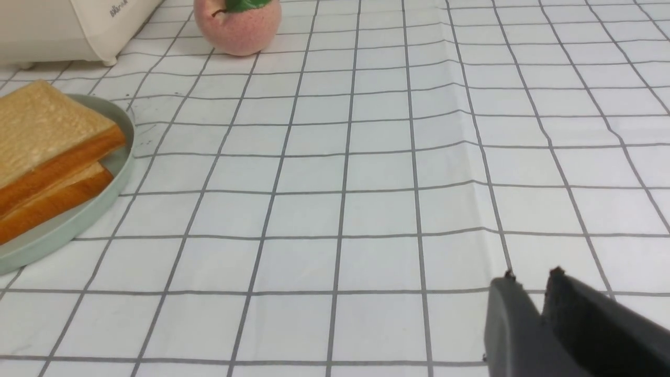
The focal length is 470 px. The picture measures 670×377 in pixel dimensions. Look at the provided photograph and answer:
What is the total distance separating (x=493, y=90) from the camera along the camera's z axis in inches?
15.69

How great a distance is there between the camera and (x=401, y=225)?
0.979 feet

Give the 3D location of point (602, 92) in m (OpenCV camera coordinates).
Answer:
(0.207, -0.084, 0.384)

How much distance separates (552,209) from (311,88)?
0.227m

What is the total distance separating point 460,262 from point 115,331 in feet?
0.642

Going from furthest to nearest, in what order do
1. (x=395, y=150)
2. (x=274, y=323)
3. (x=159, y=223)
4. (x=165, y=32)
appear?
(x=165, y=32) > (x=395, y=150) > (x=159, y=223) > (x=274, y=323)

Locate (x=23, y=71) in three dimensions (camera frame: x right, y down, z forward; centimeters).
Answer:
(-31.1, -12.1, 46.1)

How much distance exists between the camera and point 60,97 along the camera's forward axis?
35.6cm

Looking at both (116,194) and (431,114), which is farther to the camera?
(431,114)

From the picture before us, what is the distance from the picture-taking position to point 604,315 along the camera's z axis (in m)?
0.087

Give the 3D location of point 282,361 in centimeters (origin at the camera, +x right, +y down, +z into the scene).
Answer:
(-3.1, 8.3, 24.1)

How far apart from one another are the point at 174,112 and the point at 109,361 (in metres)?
0.225

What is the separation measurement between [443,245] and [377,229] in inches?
1.63

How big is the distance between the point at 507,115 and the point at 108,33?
14.12 inches

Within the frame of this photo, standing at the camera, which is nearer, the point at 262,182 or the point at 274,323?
the point at 274,323

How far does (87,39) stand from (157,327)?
0.287m

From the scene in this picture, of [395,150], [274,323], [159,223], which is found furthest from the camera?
[395,150]

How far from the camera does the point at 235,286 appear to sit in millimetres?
275

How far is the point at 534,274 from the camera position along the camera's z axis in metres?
0.266

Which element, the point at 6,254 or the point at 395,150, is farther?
the point at 395,150

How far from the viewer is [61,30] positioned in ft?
1.340

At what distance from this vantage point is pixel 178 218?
1.040ft

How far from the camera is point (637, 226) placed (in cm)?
28.4
